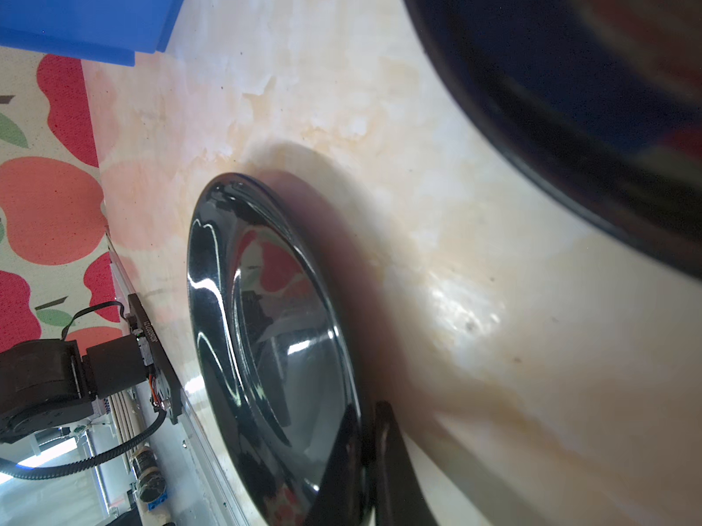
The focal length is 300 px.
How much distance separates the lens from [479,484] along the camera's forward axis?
81 mm

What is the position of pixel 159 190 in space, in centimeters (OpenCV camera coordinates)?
(-16.4, -6.0, 26.2)

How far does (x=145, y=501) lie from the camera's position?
600mm

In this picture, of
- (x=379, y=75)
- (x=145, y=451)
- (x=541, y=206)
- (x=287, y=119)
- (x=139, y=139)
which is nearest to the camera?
(x=541, y=206)

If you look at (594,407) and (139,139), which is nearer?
(594,407)

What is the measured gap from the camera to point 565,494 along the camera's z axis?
0.065 meters

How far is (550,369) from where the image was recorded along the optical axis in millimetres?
62

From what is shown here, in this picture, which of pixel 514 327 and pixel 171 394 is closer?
pixel 514 327

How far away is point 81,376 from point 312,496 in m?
0.379

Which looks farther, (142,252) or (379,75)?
(142,252)

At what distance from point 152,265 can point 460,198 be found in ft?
1.196

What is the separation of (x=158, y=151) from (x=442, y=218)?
257 mm

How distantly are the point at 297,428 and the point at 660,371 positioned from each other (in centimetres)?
12.8

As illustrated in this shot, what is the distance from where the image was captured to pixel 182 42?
0.169 m

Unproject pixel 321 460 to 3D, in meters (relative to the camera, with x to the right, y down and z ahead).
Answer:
(-0.012, 0.076, 0.126)

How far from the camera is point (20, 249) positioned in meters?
0.538

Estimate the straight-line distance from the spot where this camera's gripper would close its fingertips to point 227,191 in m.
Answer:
0.102

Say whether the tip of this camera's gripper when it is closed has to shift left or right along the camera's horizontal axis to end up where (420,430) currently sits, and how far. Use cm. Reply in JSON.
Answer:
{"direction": "right", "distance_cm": 1.8}

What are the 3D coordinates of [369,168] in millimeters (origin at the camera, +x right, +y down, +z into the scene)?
(6, -26, 86)

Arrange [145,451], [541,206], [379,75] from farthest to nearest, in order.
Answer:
[145,451] → [379,75] → [541,206]

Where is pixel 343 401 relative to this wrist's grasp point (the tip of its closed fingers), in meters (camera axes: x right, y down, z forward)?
(-0.007, -0.001, 0.010)

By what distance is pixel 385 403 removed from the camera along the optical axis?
0.090m

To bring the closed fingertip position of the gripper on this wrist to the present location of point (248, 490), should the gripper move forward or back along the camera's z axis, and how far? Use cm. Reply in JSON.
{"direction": "forward", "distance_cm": 6.9}

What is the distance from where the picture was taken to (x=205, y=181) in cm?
18.2

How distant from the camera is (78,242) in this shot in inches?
23.14

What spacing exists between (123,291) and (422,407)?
0.612 metres

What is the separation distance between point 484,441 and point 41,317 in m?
0.819
